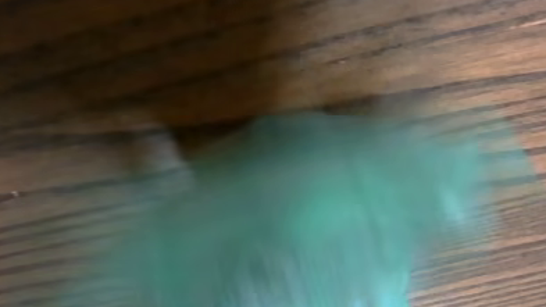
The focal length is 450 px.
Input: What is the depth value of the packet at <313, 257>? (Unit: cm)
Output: 11.8
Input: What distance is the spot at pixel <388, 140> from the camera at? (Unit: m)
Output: 0.109
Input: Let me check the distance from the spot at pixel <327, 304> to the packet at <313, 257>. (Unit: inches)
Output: 0.5
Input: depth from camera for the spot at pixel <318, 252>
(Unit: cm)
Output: 11.9
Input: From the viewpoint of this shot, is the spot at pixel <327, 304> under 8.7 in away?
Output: yes
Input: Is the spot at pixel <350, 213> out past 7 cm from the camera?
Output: yes
